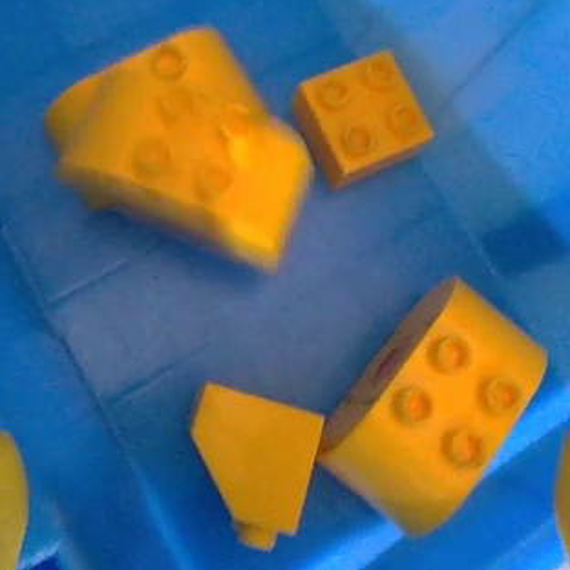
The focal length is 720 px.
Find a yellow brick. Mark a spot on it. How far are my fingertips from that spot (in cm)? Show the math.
Where the fingertips would meet: pixel (290, 469), depth ≈ 9.4 cm
Yellow brick: pixel (417, 432), depth ≈ 17.7 cm
Forward = object depth − fingertip depth = 17.7 − 9.4 = 8.3 cm
Right of the fingertips ≈ 3.3 cm
Down from the fingertips ≈ 2.2 cm
Total distance = √(forward² + right² + down²) = √(8.3² + 3.3² + 2.2²) = 9.2 cm
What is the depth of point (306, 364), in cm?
21.3
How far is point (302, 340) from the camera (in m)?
0.21
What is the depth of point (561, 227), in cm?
19.0
